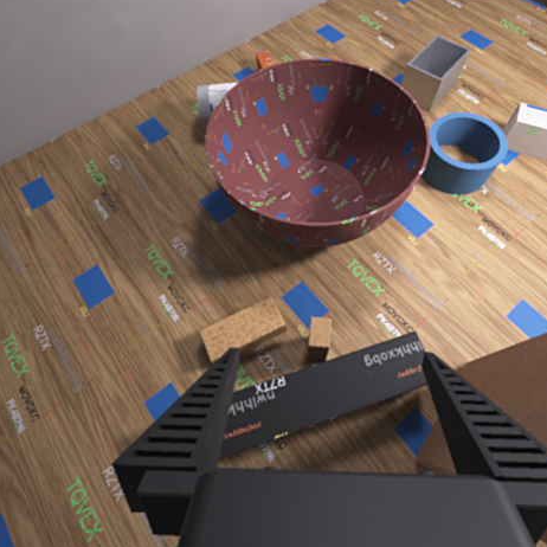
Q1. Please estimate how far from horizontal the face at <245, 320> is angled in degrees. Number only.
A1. 0

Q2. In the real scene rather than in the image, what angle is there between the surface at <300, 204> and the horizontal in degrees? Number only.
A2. 0

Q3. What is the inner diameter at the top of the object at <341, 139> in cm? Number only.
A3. 21

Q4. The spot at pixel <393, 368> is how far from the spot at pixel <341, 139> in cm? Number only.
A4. 30

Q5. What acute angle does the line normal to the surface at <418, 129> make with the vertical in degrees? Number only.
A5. 85

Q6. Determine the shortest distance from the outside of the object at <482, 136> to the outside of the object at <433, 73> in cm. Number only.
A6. 6

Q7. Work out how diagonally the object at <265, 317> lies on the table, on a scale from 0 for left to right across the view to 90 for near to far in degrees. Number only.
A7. 25

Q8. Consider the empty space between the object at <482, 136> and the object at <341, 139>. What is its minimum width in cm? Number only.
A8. 5

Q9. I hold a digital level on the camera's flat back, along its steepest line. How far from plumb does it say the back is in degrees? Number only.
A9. 66

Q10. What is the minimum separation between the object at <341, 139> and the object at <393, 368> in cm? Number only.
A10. 10

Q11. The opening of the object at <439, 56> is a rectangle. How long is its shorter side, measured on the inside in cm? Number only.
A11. 5

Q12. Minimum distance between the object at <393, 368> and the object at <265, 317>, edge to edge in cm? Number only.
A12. 4

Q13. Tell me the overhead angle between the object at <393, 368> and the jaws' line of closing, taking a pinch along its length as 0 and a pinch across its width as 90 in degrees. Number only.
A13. 19

